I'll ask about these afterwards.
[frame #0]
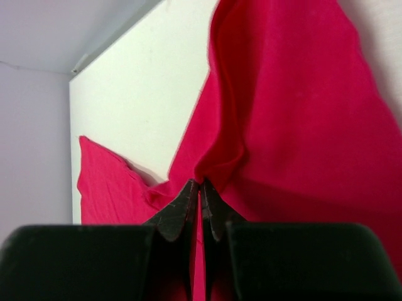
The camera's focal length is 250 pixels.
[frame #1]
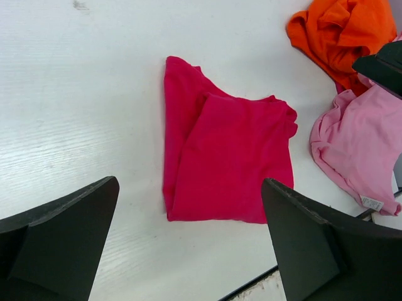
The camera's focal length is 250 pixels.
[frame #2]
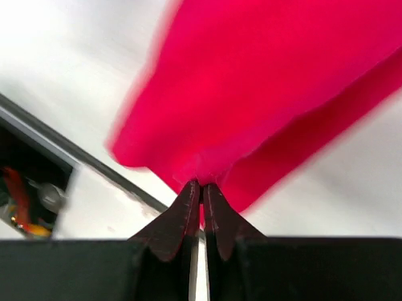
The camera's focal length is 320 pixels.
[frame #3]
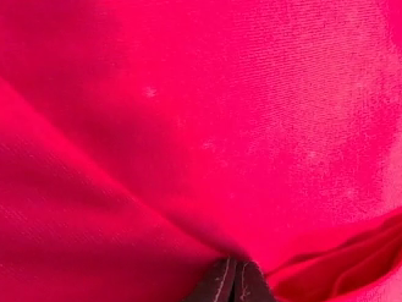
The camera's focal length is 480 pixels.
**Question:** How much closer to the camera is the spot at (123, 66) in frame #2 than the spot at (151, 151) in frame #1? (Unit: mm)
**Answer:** 91 millimeters.

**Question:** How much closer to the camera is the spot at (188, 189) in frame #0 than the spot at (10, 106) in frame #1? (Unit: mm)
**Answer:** 146 millimeters.

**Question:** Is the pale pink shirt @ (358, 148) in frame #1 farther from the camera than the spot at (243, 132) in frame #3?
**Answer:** Yep.

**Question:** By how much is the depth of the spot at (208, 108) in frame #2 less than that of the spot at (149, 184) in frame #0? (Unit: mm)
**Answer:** 51 millimeters.

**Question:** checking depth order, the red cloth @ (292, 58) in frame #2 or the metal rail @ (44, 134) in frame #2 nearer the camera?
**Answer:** The red cloth.

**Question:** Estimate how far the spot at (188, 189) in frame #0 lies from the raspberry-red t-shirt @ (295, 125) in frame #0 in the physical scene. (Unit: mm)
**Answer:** Approx. 61 millimeters.

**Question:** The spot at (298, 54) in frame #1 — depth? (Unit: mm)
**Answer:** Approx. 486 millimeters.

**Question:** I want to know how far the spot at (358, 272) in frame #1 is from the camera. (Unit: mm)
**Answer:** Approx. 63 millimeters.

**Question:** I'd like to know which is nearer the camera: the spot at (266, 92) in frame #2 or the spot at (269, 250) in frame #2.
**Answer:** The spot at (269, 250) in frame #2.

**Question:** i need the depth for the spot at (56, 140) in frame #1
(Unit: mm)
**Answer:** Approx. 284 millimeters.

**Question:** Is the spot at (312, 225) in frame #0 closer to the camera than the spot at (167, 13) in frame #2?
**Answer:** Yep.

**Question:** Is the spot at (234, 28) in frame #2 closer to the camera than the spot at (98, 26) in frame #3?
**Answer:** Nope.

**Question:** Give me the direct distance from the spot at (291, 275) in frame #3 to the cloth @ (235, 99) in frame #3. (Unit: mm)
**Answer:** Approx. 63 millimeters.

